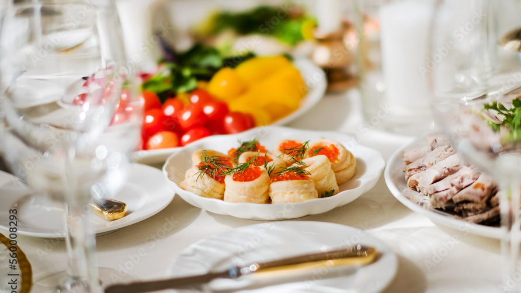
Between the white pillar candle at (x=405, y=54) and the dessert plate at (x=288, y=289), the distance is 18 inches.
Looking through the camera, the silver knife at (x=259, y=267) is about 27 inches away.
The dessert plate at (x=288, y=289) sits 27 inches from the camera.
As for the white pillar candle at (x=405, y=54) and pixel (x=61, y=149), the farther away is the white pillar candle at (x=405, y=54).
Of pixel (x=376, y=199) and pixel (x=489, y=156), the more distant from the viewpoint is pixel (x=376, y=199).
